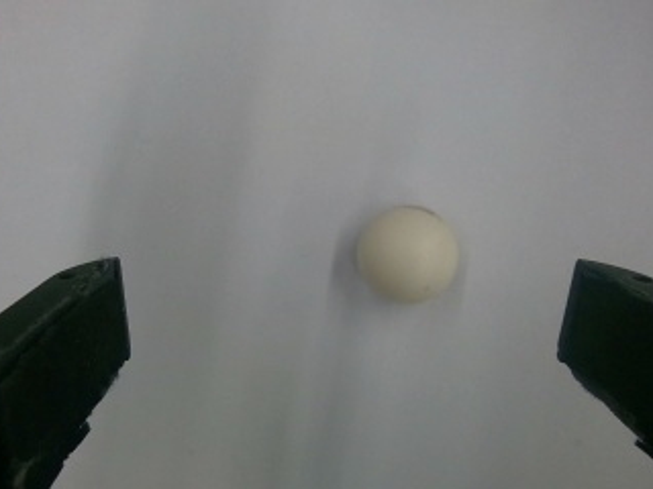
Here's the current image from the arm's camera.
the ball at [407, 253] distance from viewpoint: 162 millimetres
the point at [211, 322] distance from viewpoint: 207 millimetres
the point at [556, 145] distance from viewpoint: 199 millimetres
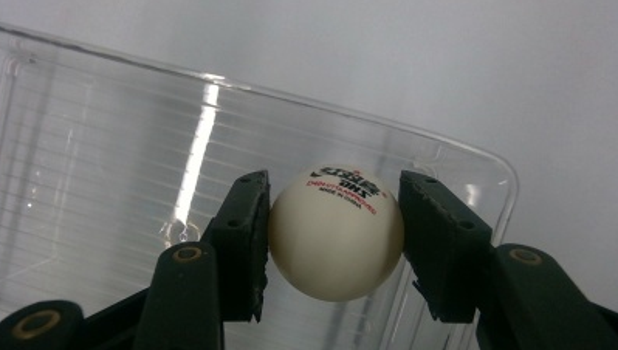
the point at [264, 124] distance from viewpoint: 185 millimetres
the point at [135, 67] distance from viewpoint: 187 millimetres
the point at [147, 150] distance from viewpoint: 189 millimetres
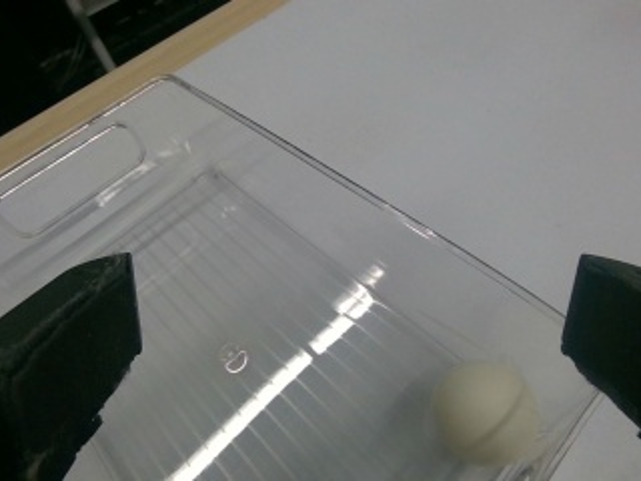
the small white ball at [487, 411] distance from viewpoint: 155 millimetres
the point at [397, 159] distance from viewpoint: 291 millimetres
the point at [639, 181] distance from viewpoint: 258 millimetres
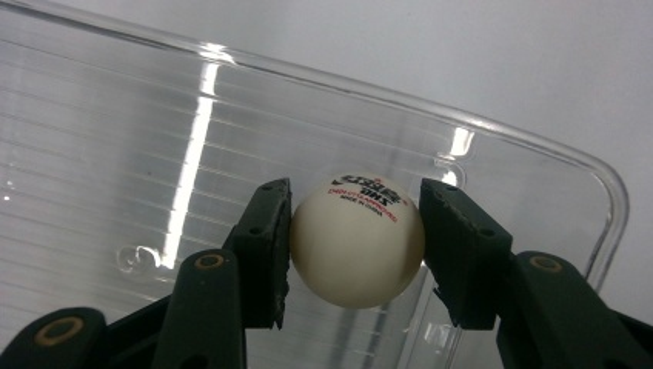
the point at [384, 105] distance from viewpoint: 135 millimetres
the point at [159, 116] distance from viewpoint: 136 millimetres
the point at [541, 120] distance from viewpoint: 136 millimetres
